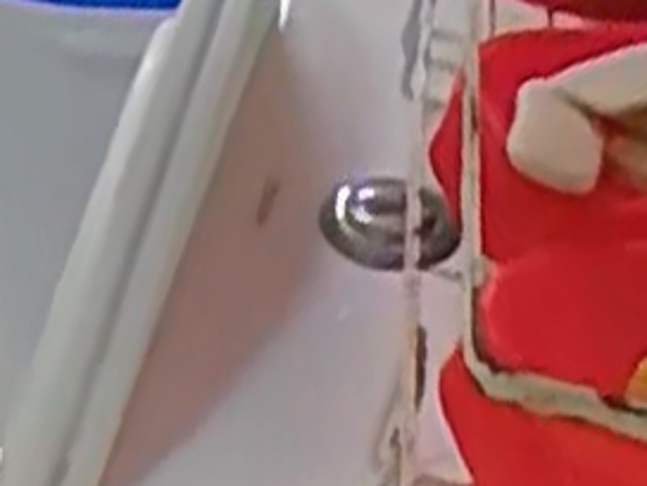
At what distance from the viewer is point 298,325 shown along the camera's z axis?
605 millimetres

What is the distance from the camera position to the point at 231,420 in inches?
23.37

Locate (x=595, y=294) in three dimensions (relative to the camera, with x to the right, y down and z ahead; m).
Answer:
(0.071, 0.013, 0.491)

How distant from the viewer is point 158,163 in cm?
56.8

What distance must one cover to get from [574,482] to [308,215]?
24.6cm

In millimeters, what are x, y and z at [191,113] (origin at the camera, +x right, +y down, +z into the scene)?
(-40, -40, 566)

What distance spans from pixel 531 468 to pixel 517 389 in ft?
0.099

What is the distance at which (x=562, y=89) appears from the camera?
535 millimetres

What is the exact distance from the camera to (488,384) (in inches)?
16.15

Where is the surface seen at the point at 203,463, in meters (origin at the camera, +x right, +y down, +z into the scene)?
(-0.038, 0.069, 0.585)

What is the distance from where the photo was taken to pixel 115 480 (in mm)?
588

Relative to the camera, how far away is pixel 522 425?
16.56 inches

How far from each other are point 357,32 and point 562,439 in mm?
335

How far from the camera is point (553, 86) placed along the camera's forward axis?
21.14 inches

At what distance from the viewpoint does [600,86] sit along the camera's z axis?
1.771 ft
